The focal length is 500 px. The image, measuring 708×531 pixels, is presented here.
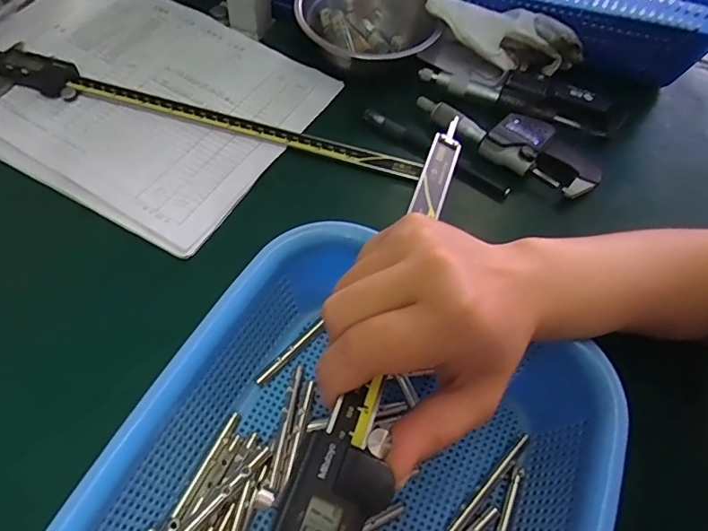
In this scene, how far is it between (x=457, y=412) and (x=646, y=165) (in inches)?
13.82

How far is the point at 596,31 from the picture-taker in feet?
1.431

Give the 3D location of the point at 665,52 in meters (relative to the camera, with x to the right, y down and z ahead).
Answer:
(0.264, -0.181, 0.427)

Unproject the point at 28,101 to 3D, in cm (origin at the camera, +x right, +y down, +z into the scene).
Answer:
(-26.5, -13.3, 40.8)

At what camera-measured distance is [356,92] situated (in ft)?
1.460

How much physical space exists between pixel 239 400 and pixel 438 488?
0.127 meters

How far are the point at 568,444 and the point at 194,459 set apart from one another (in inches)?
8.00

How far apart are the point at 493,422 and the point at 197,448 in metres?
0.175

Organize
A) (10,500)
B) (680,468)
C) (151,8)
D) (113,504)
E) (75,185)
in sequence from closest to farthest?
(113,504) < (680,468) < (75,185) < (10,500) < (151,8)

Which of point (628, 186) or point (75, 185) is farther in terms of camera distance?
point (628, 186)

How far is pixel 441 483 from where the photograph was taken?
0.955 ft

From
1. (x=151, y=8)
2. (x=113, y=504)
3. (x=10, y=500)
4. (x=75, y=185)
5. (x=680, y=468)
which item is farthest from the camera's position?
(x=151, y=8)

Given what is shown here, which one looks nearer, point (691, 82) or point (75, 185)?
point (75, 185)

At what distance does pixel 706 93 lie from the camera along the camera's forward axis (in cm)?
45.3

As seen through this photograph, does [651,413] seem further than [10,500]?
No

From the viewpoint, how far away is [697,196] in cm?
42.8

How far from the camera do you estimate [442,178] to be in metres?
0.275

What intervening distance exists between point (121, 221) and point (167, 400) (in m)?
0.173

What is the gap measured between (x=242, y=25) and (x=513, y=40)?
0.244 m

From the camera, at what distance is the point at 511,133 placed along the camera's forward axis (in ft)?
1.317

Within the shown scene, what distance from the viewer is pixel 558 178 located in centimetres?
39.9

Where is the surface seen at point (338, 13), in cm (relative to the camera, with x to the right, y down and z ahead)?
(-1.3, -21.9, 43.7)

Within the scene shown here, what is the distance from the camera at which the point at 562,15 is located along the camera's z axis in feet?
1.412
